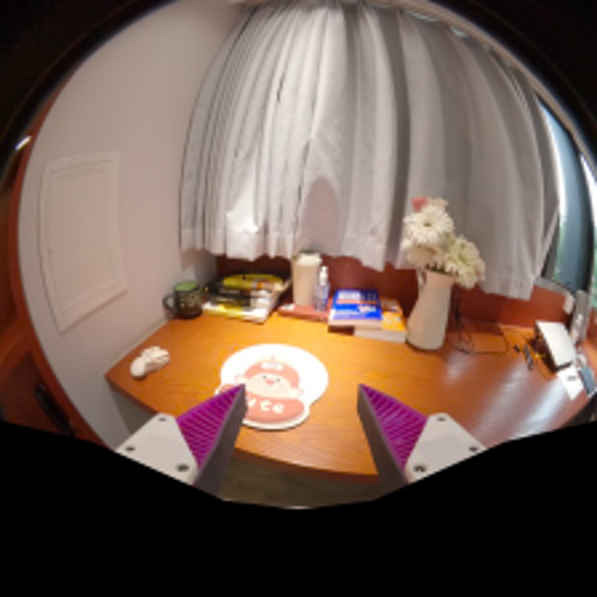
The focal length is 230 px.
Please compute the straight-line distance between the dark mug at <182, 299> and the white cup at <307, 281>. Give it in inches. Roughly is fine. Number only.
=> 15
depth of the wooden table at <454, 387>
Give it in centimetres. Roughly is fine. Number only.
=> 42
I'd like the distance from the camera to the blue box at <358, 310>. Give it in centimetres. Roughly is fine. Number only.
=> 65
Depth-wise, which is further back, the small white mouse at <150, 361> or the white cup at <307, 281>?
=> white cup
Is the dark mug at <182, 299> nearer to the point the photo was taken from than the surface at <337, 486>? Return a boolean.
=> true
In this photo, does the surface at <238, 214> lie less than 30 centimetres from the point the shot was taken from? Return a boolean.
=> false
